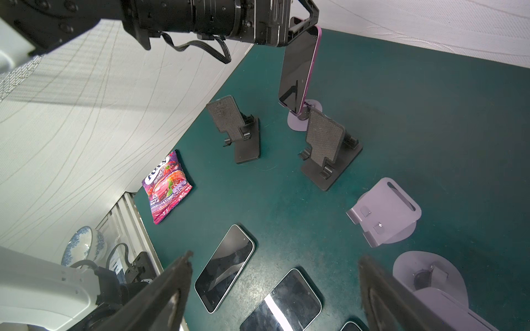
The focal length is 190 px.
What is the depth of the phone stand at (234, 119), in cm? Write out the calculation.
Physical size ~ 14.8 cm
Edge pixels: (224, 97), (254, 159)
Size in pixels = sqrt((254 - 224)**2 + (159 - 97)**2) = 69 px
Distance from the camera = focal length * physical size / size in pixels = 190 * 14.8 / 69 = 40.8 cm
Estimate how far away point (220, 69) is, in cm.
62.3
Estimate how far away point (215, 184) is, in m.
0.473
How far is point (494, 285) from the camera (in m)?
0.236
